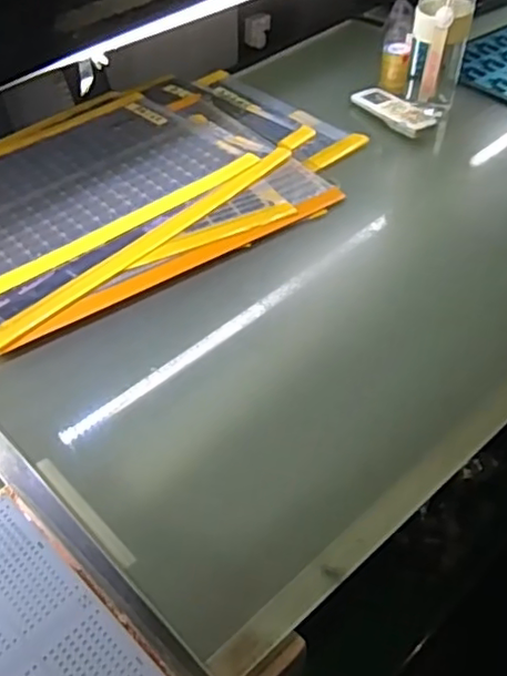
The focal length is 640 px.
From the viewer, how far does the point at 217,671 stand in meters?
0.480

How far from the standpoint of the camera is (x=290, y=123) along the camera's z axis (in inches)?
42.15

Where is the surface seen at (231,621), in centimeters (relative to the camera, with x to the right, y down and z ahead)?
(-1.9, 23.7, 51.2)

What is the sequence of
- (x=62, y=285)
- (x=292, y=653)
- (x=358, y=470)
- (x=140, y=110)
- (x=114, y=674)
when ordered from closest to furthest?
(x=114, y=674), (x=292, y=653), (x=358, y=470), (x=62, y=285), (x=140, y=110)

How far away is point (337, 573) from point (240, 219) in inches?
20.09

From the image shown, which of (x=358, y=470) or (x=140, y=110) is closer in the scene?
(x=358, y=470)

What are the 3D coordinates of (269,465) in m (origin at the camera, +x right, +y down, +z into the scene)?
(0.014, 0.128, 0.626)

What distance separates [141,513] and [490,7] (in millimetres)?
1282

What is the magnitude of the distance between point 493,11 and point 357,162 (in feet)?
1.661

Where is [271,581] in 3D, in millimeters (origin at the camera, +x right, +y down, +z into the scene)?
(15, 212, 540)

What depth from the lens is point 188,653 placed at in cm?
48.8

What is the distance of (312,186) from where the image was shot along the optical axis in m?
0.945

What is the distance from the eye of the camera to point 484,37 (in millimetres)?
1262

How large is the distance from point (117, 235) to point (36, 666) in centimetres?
55.4

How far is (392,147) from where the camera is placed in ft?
3.595

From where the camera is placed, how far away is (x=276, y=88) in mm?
1254

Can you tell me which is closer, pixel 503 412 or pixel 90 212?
pixel 503 412

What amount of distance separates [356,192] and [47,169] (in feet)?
1.698

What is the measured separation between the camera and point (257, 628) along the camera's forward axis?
0.509 meters

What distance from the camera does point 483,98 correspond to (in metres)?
1.135

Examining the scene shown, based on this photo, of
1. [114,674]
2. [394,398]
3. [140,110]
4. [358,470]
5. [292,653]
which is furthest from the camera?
[140,110]

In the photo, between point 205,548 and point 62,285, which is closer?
point 205,548

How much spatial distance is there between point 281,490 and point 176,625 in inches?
6.42
